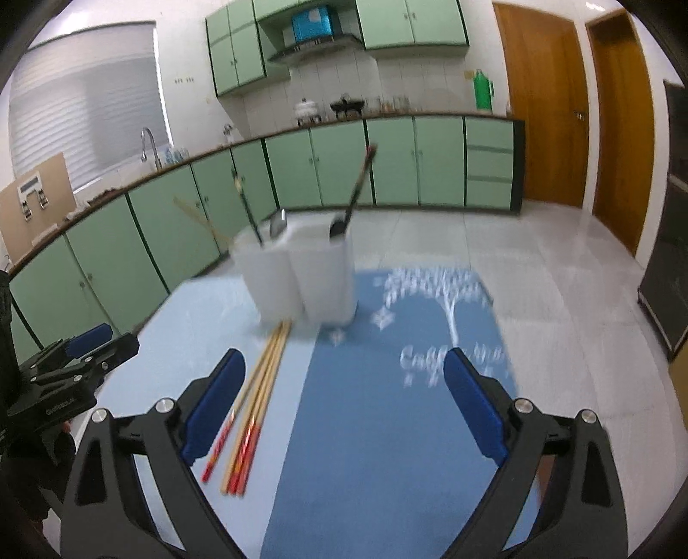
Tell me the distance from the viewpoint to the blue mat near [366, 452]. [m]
0.20 metres
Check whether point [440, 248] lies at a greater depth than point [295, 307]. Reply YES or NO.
YES
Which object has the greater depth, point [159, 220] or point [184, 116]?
point [184, 116]
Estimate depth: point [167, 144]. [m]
1.60 metres
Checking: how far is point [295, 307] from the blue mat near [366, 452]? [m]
0.21 metres
